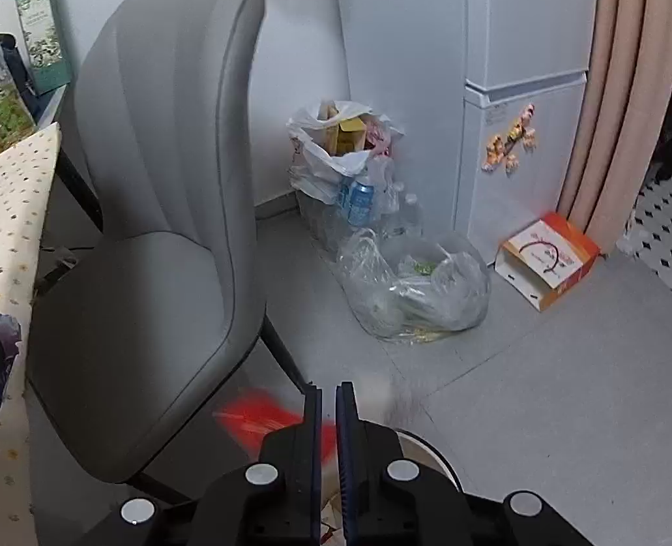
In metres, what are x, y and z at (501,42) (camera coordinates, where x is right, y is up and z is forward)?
(0.317, 0.440, 0.623)

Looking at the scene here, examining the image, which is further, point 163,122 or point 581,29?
point 581,29

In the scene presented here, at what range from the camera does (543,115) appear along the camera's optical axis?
82.6 centimetres

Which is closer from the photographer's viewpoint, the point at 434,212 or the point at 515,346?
the point at 515,346

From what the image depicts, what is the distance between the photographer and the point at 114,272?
66.3 cm

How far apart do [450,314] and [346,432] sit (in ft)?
2.701

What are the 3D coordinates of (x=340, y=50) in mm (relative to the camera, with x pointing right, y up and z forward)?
(19, 665, 1067)

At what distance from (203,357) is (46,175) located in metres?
0.327

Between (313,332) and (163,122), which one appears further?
(313,332)

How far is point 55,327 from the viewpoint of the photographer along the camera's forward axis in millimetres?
583

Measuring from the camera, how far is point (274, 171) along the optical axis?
1281 millimetres

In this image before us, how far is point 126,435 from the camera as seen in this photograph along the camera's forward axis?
46.0 cm

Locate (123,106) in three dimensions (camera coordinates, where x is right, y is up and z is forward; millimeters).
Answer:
(-365, 295, 584)

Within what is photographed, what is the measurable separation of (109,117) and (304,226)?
82.5 cm

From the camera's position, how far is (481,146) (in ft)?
2.578

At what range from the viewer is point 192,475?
81.3 cm

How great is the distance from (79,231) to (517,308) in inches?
51.17

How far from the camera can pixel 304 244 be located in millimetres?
1290

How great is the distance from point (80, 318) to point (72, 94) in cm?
56.5

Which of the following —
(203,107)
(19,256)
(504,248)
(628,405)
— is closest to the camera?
(19,256)

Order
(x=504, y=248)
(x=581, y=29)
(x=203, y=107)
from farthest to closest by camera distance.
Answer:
(x=504, y=248) > (x=581, y=29) > (x=203, y=107)

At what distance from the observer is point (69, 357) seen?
1.774 feet

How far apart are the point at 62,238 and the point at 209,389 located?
2.787 ft
